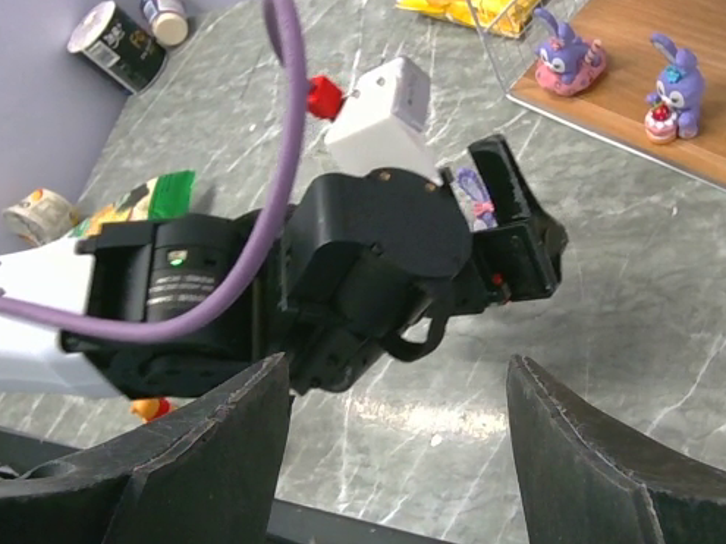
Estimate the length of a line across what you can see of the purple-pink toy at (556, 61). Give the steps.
Real size ≈ 5.4 cm
Endpoints: (542, 87), (574, 33)
Size in pixels = √((574 − 542)² + (87 − 33)²) = 63 px
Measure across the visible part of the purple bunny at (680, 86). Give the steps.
Real size ≈ 3.6 cm
Endpoints: (655, 85), (705, 88)
Size in pixels = √((705 − 655)² + (88 − 85)²) = 50 px
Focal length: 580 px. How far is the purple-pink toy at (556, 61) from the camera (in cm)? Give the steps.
Depth = focal length × real size / size in pixels = 580 × 5.4 / 63 = 49.7 cm
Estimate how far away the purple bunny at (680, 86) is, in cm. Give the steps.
Depth = focal length × real size / size in pixels = 580 × 3.6 / 50 = 41.8 cm
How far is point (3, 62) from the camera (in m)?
0.818
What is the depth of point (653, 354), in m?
0.419
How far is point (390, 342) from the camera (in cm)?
28.1
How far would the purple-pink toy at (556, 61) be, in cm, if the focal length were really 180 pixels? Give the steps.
Depth = focal length × real size / size in pixels = 180 × 5.4 / 63 = 15.4 cm
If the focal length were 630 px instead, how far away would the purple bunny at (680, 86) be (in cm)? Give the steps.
Depth = focal length × real size / size in pixels = 630 × 3.6 / 50 = 45.4 cm
